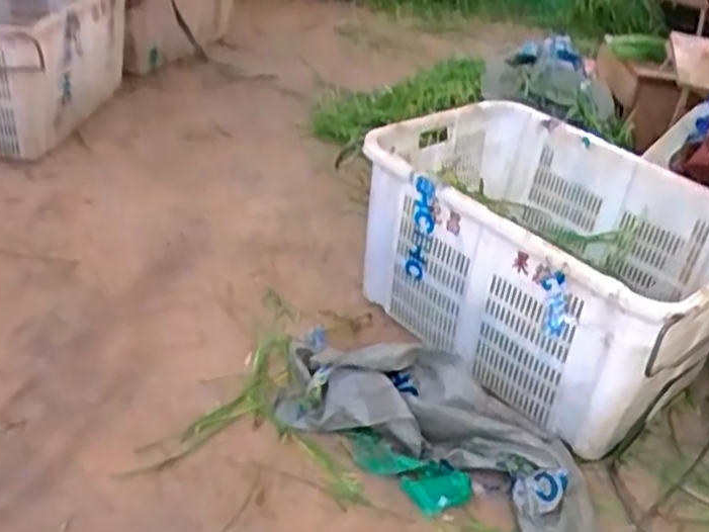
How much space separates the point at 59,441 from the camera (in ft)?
3.919

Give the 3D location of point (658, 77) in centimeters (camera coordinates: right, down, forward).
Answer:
(85.7, -53.1, 216.1)

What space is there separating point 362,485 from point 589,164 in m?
0.784

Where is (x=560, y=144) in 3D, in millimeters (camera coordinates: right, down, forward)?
(424, -250, 1582)

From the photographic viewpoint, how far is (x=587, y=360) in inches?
48.27

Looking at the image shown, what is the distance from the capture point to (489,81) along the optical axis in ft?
6.892

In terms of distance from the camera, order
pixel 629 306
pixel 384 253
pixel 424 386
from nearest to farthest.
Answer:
pixel 629 306
pixel 424 386
pixel 384 253

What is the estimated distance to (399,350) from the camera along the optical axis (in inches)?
49.71

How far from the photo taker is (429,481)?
1.193 metres

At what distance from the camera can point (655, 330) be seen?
1.123 metres

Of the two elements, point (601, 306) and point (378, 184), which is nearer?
point (601, 306)

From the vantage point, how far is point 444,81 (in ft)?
6.664

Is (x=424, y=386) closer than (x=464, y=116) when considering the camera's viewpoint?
Yes

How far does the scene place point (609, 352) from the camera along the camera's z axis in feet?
3.905

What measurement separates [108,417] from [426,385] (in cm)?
53.0

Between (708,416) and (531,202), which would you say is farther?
(531,202)

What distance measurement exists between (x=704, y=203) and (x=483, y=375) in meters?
0.537

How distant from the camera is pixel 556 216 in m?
1.615

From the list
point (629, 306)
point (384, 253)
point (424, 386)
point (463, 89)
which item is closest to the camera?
point (629, 306)

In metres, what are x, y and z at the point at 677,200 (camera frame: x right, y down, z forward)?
(0.627, -0.127, 1.490)

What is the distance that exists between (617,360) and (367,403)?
1.298 ft

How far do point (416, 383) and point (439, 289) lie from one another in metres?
0.217

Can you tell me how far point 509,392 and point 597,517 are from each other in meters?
0.267
